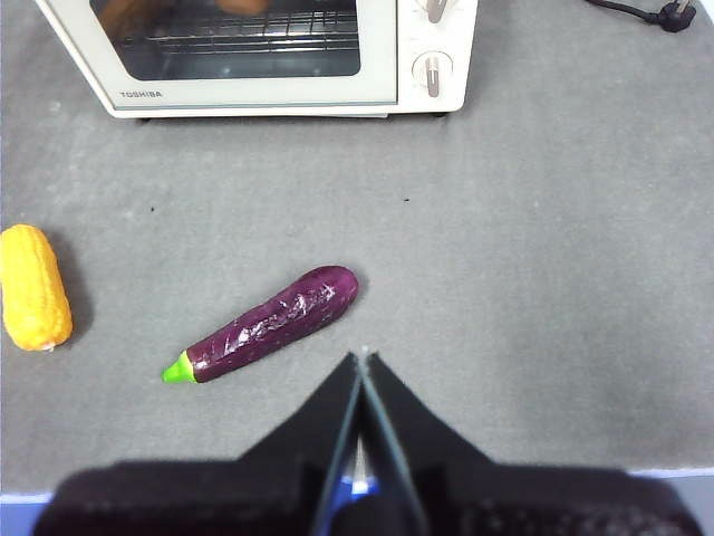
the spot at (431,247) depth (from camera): 45.6 centimetres
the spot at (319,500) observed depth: 7.1 centimetres
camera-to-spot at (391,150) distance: 51.5 centimetres
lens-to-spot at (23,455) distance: 37.8 centimetres
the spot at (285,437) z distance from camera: 8.6 centimetres
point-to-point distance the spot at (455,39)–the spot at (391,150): 12.3 centimetres
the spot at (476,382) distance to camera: 39.2 centimetres
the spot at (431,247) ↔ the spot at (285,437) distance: 37.9 centimetres
